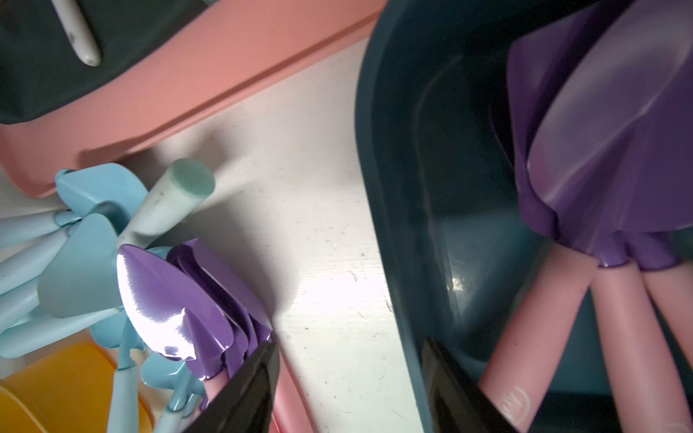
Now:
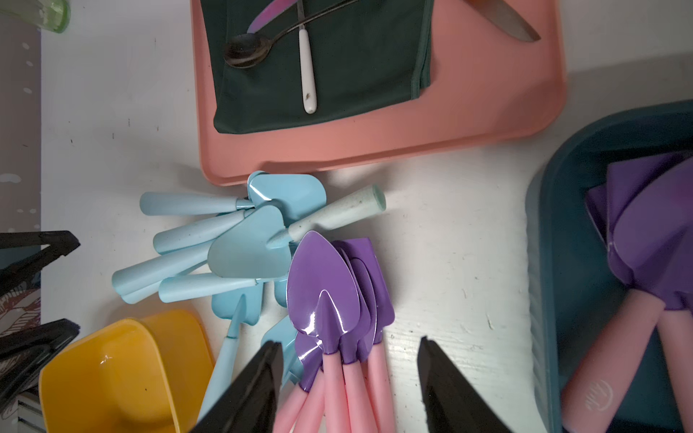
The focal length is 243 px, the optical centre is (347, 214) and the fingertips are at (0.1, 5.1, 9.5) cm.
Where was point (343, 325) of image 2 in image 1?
[218, 341]
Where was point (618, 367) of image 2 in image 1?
[529, 367]
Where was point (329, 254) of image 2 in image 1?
[158, 269]
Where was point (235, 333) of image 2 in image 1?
[128, 363]
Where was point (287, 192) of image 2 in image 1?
[107, 191]
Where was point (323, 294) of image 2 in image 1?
[186, 312]
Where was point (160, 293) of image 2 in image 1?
[3, 350]
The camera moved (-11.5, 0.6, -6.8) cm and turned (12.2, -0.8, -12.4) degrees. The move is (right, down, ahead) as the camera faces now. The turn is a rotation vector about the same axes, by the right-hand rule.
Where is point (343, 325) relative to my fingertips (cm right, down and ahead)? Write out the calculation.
Match in image 1: (218, 341)
Lens distortion: small
Corrected for the turn = (218, 341) rotated by (-12.2, 0.8, 12.4) degrees = (172, 378)
Disparity in x = 172 - 343 = -171 px
Pixels from centre = 172 - 347 = -175 px
Depth = (focal length * move right - pixels from centre * move ahead) / disparity = (243 * (-11.5) - (-175) * (-6.8)) / (-171) = (-2794.5 - 1190) / (-171) = -3984.5 / (-171) = 23.3 cm
Right of the camera ≈ -0.4 cm
Down from the camera ≈ 10.0 cm
From the fingertips = (right, down, depth) - fingertips = (-0.4, 10.0, 23.3) - (0.1, 5.1, 9.5) = (-0.5, 4.9, 13.8) cm
Between the fingers? no
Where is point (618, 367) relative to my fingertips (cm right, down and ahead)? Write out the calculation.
Match in image 1: (529, 367)
Lens distortion: small
Corrected for the turn = (529, 367) rotated by (-12.2, 0.8, 12.4) degrees = (521, 502)
Disparity in y = 502 - 367 = 135 px
Pixels from centre = 502 - 214 = 288 px
Depth = (focal length * move down - pixels from centre * move ahead) / disparity = (243 * 0.6 - 288 * (-6.8)) / 135 = (145.8 - (-1958.4)) / 135 = 2104.2 / 135 = 15.6 cm
Right of the camera ≈ 17.4 cm
Down from the camera ≈ 9.2 cm
From the fingertips = (right, down, depth) - fingertips = (17.4, 9.2, 15.6) - (0.1, 5.1, 9.5) = (17.3, 4.1, 6.1) cm
Between the fingers? no
